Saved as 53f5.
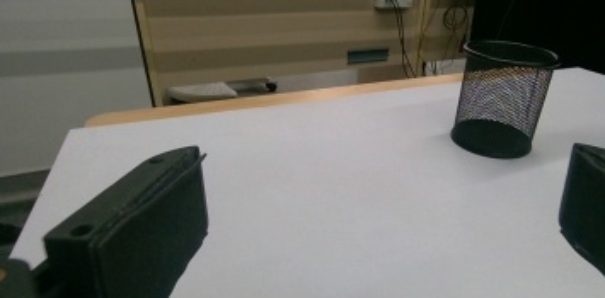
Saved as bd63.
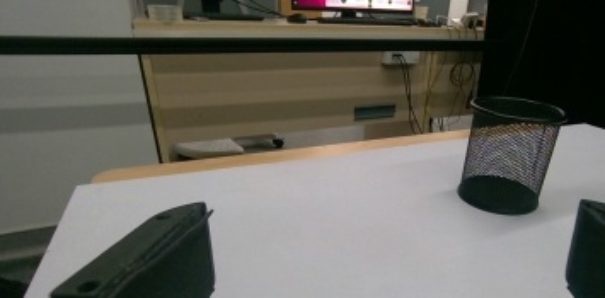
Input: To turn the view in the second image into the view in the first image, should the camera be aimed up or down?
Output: Down.
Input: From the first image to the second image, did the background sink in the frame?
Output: Yes.
